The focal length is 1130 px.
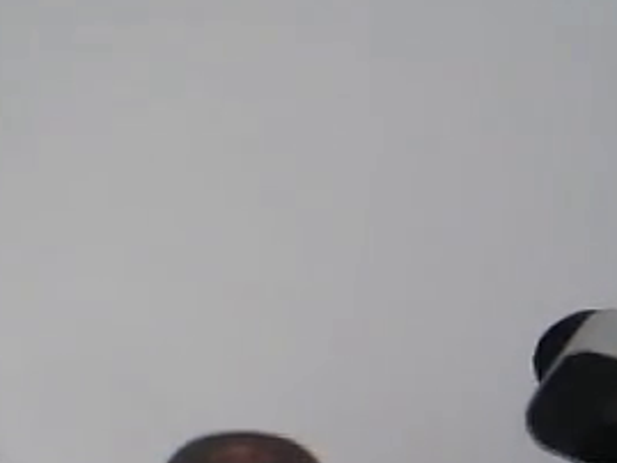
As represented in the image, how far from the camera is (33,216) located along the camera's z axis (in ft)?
2.189

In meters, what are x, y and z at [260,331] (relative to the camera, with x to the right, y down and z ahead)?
(-0.028, 0.059, 0.661)

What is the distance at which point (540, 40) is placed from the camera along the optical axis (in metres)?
0.611

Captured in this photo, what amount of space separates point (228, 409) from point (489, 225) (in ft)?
0.616

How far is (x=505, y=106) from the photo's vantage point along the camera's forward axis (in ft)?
2.031

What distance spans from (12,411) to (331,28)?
0.305 metres

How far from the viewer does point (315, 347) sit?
25.88 inches

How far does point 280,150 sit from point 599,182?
0.172m

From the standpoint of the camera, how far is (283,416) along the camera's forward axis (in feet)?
2.190

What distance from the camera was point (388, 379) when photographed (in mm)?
655

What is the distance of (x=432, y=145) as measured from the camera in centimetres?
62.8

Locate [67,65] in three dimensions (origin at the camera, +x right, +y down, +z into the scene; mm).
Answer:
(-138, -95, 648)

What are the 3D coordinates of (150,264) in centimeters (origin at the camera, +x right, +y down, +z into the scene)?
(-9.3, 1.9, 66.2)

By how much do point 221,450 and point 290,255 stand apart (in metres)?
0.541

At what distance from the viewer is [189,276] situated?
66.1 centimetres

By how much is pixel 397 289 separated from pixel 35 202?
0.220 meters

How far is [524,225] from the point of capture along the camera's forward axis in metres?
0.628

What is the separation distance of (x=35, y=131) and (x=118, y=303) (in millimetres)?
112
